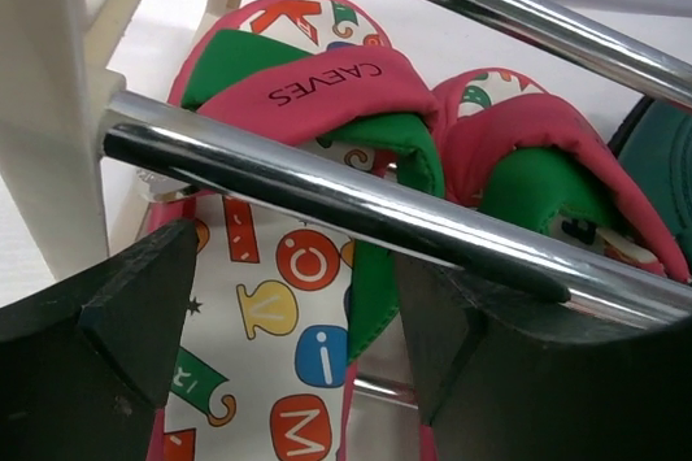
Input: Determine whether the gripper is lined up with the pink strap at (532,120) to a tolerance of 2 inches. Reply YES or NO.
Output: NO
Input: Is the flip-flop at (247,360) positioned less than 3 inches from the arm's fingertips? Reply YES or NO.
Output: YES
Input: Along the tool's pointing axis, how far past the tip is the pink strap at (532,120)? Tell me briefly.
Output: Around 2.5 inches forward.
